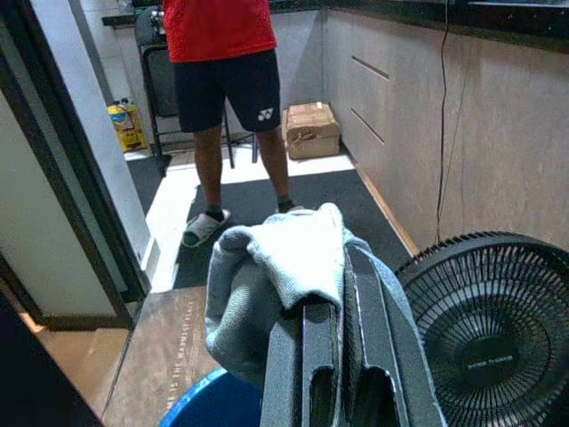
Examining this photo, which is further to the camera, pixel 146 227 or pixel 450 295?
pixel 146 227

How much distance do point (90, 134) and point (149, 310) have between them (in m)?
0.584

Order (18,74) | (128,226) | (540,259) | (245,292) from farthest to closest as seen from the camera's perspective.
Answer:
(128,226), (18,74), (540,259), (245,292)

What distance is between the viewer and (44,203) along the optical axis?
926 mm

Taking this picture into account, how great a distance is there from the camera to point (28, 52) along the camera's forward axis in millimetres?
835

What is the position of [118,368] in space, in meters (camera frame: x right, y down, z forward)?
(-0.488, 0.444, 1.048)

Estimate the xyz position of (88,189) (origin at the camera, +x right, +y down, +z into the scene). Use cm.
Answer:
(-55.8, -6.9, 101.7)

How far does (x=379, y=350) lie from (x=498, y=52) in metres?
0.853

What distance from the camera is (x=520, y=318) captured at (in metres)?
0.488

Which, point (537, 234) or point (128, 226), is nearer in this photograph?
point (537, 234)

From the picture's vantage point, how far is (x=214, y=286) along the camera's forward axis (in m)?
0.117

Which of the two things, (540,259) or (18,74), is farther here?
(18,74)

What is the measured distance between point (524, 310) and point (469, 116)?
1.752 ft

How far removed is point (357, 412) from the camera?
0.072 meters

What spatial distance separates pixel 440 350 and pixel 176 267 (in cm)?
109.5

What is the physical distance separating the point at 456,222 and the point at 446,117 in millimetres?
280

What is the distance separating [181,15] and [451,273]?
106.8 centimetres

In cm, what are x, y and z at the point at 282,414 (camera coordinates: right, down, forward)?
(-0.1, 3.6, 6.6)

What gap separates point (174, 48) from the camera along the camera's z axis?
1161 mm

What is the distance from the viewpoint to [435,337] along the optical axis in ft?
1.582

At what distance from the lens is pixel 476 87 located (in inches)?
32.51

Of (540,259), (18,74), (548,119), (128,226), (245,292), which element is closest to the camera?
(245,292)

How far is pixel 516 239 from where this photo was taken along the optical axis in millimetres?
453
